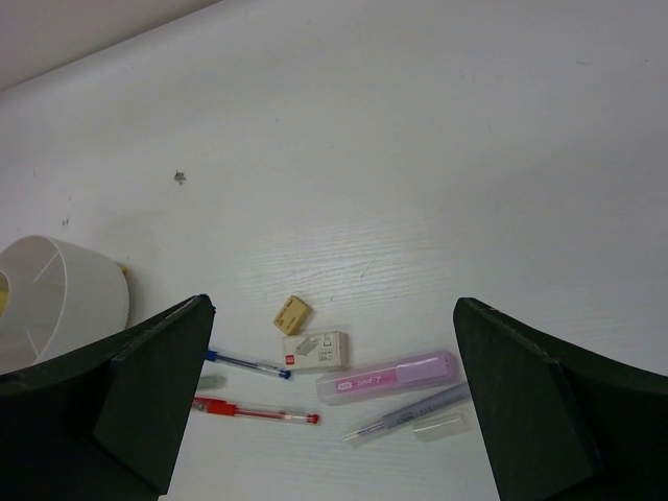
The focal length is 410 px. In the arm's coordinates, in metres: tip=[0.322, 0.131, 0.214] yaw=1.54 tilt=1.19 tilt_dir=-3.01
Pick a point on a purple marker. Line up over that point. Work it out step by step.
Purple marker: at (430, 370)
Spot straight below the gripper: (431, 344)
Error right in the image ≈ 0.001 m
Error up in the image ≈ -0.020 m
Image right, in the arm's axes = (cos(yaw), sin(yaw)) = (cos(1.54), sin(1.54)) = (0.031, 1.000)
Image up, in the arm's axes = (-sin(yaw), cos(yaw)) = (-1.000, 0.031)
Move = error right × image right + error up × image up = 0.001 × (0.031, 1.000) + (-0.020) × (-1.000, 0.031) = (0.020, 0.000) m
Goal = tip + move = (0.322, 0.131) + (0.020, 0.000) = (0.342, 0.131) m
Length of the move = √(0.020² + 0.000²) = 0.02000 m
Already lined up (within 0.02 m)? 0.02000 ≥ 0.02, so no
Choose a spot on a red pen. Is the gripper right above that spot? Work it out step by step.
Red pen: at (212, 406)
Spot straight below the gripper: (431, 344)
Error right in the image ≈ -0.208 m
Error up in the image ≈ -0.053 m
Image right, in the arm's axes = (cos(yaw), sin(yaw)) = (cos(1.54), sin(1.54)) = (0.031, 1.000)
Image up, in the arm's axes = (-sin(yaw), cos(yaw)) = (-1.000, 0.031)
Move = error right × image right + error up × image up = -0.208 × (0.031, 1.000) + (-0.053) × (-1.000, 0.031) = (0.047, -0.210) m
Goal = tip + move = (0.322, 0.131) + (0.047, -0.210) = (0.369, -0.079) m
Length of the move = √(0.047² + (-0.210)²) = 0.215 m
Lined up (within 0.02 m)? 0.215 ≥ 0.02, so no
